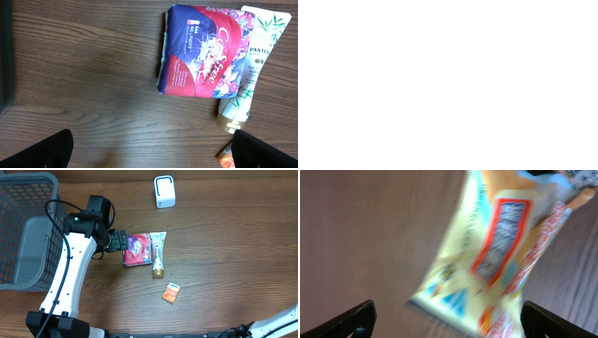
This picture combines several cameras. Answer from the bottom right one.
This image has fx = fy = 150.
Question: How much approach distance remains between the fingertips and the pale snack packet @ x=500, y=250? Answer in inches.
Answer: approximately 2.9 inches

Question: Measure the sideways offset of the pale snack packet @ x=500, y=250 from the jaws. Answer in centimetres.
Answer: right: 5.4 centimetres

